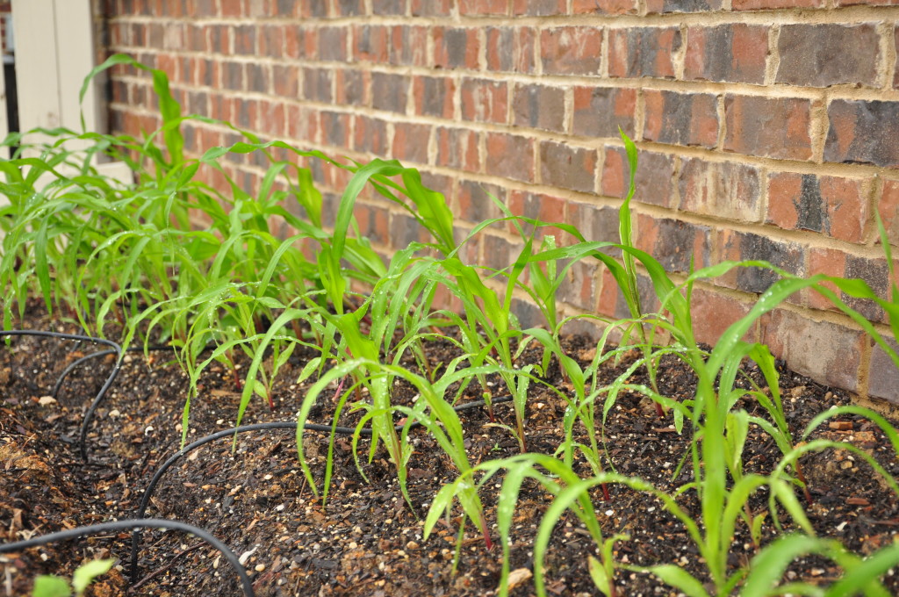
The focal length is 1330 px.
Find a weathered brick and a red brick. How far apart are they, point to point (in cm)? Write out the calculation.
Weathered brick: at (828, 54), depth ≈ 187.9 cm
Red brick: at (817, 205), depth ≈ 193.4 cm
Offset across the image ≈ 20.9 cm
Depth offset = 193.4 - 187.9 = 5.5 cm
Straight-line distance = √(offset across the image² + depth offset²) = √(20.9² + 5.5²) = 21.6 cm
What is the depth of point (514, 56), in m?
2.41
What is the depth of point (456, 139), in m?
2.59
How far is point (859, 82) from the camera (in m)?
1.85
